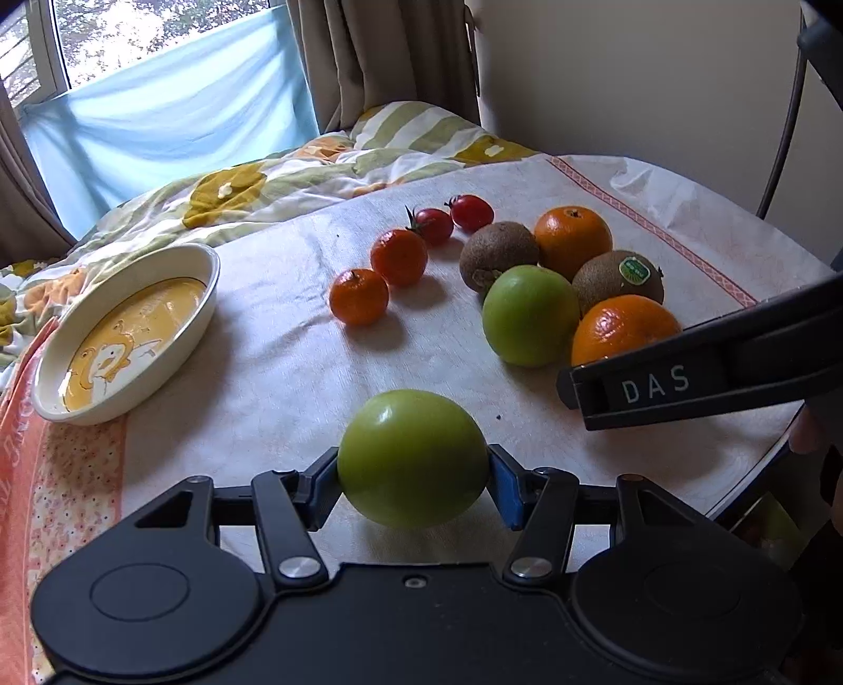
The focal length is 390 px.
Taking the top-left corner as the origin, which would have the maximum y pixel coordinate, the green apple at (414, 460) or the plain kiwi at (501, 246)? the green apple
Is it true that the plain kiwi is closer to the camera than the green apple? no
